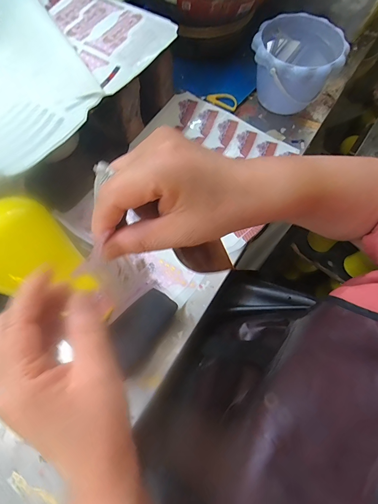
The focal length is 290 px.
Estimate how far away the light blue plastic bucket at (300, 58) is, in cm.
55.2
